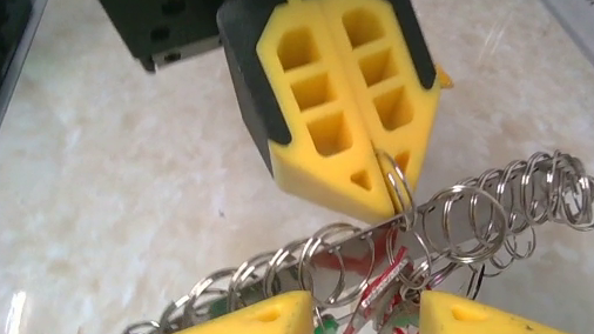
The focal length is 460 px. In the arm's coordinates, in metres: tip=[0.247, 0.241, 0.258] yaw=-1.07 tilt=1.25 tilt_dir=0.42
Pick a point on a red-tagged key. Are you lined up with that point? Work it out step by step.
Red-tagged key: pixel (377, 299)
Where the gripper would land if lowered vertically: below the picture
Offset right in the picture ≈ 0.010 m
Offset up in the picture ≈ 0.018 m
Picture right, in the arm's axes = (cos(yaw), sin(yaw)) = (cos(-1.07), sin(-1.07)) = (0.480, -0.877)
Picture up, in the arm's axes = (-sin(yaw), cos(yaw)) = (0.877, 0.480)
Move = offset right × picture right + offset up × picture up = 0.010 × (0.480, -0.877) + 0.018 × (0.877, 0.480) = (0.021, 0.000) m
Target = tip + move = (0.247, 0.241) + (0.021, 0.000) = (0.268, 0.241) m
Length of the move = √(0.021² + 0.000²) = 0.021 m
Lined up (within 0.02 m)? 0.021 ≥ 0.02, so no
